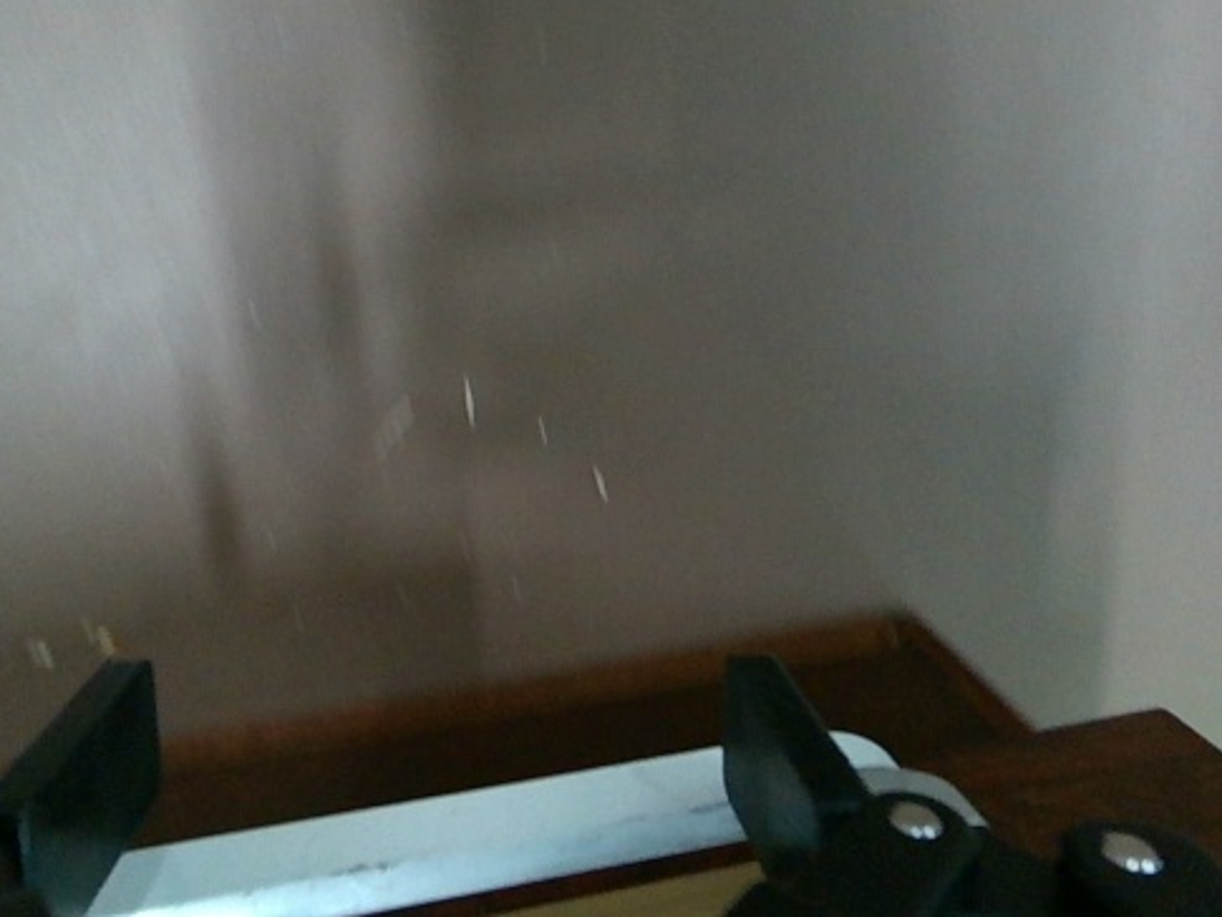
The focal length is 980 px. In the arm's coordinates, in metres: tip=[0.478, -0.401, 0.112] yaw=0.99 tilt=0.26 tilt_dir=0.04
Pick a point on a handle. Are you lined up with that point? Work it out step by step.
Handle: pixel (500, 832)
Spot straight below the gripper: (402, 416)
Gap right in the image ≈ 0.009 m
Gap up in the image ≈ -0.028 m
Image right, in the arm's axes = (cos(yaw), sin(yaw)) = (cos(0.99), sin(0.99)) = (0.549, 0.836)
Image up, in the arm's axes = (-sin(yaw), cos(yaw)) = (-0.836, 0.549)
Move = gap right × image right + gap up × image up = 0.009 × (0.549, 0.836) + (-0.028) × (-0.836, 0.549) = (0.028, -0.008) m
New position = tip + move = (0.478, -0.401) + (0.028, -0.008) = (0.506, -0.409) m
Distance to move = √(0.028² + (-0.008)²) = 0.029 m
Lined up (within 0.02 m)? 0.029 ≥ 0.02, so no
